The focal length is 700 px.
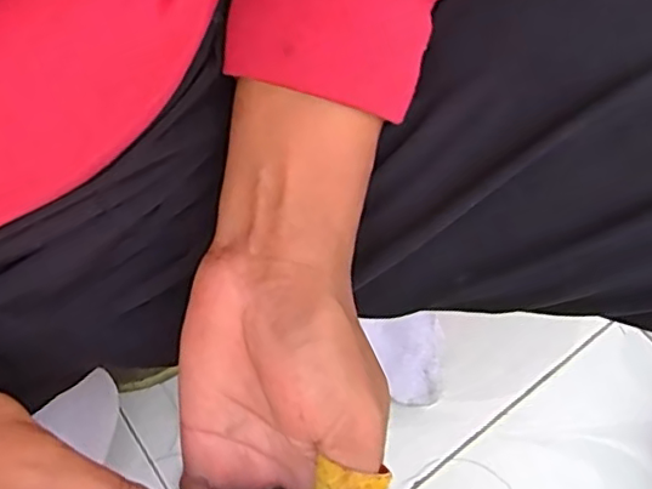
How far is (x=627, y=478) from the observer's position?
1.870 ft

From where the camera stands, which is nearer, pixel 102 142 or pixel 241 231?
pixel 102 142

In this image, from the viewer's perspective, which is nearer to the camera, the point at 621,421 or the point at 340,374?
the point at 340,374

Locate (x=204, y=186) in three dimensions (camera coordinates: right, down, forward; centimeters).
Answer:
(-5.6, -2.7, 31.8)

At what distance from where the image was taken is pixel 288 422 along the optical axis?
0.276 metres

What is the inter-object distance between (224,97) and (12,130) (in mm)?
106

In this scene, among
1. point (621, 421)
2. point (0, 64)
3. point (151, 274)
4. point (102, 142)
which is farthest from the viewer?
point (621, 421)

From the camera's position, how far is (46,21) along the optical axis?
0.716 feet

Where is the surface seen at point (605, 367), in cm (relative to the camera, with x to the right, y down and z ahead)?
(23.9, 10.4, 60.6)

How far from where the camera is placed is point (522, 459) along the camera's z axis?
22.52 inches

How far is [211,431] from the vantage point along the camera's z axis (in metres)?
0.309

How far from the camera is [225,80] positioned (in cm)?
30.7

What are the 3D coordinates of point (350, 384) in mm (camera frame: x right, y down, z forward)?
(9, 53, 271)

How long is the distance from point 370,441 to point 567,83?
0.175 m

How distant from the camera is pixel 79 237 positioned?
292 millimetres

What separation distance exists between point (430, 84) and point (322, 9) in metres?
0.065

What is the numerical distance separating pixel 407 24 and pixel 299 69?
0.180ft

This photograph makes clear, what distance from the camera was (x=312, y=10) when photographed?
0.279 meters

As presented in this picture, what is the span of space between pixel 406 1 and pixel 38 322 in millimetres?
214

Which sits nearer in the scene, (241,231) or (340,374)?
(340,374)

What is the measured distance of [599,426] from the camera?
586 mm

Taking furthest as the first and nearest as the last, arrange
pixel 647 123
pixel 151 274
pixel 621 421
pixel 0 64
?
pixel 621 421 → pixel 151 274 → pixel 647 123 → pixel 0 64

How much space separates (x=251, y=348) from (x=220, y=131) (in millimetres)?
98
